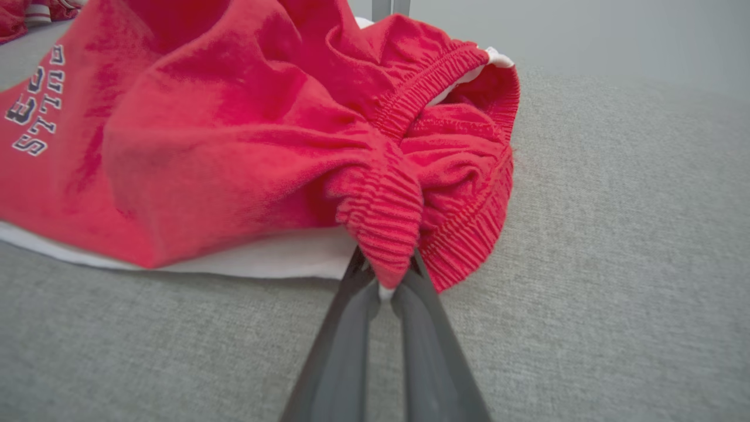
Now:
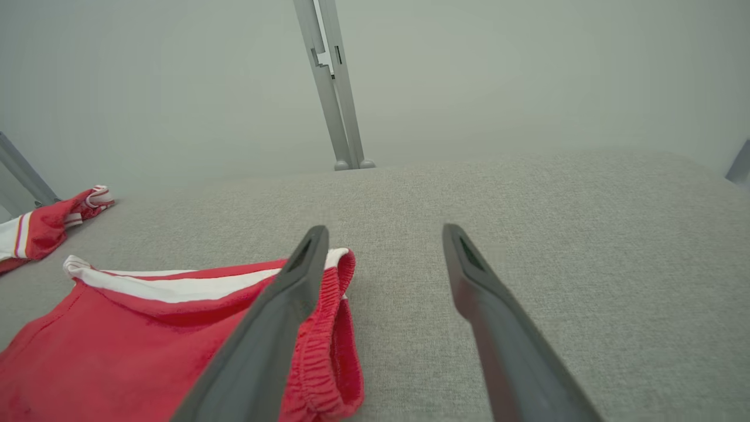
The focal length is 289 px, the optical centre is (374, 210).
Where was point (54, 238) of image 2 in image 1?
[11, 27]
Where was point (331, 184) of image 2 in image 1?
hidden
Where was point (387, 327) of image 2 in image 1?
hidden
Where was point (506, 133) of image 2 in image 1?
[582, 60]
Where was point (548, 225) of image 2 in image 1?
[672, 142]
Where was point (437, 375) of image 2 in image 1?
[522, 280]
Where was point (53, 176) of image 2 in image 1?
out of view
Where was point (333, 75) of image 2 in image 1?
out of view
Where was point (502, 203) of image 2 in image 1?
[610, 104]
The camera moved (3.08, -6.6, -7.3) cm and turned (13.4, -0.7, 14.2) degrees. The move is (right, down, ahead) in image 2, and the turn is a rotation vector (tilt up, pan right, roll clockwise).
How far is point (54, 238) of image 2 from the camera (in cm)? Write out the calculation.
Match in image 1: (11, 27)
Lens distortion: too large to triangulate
Estimated depth ≈ 37.8 cm
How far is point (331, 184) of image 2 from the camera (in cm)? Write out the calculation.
Match in image 1: hidden, so can't triangulate
Estimated depth ≈ 40.9 cm
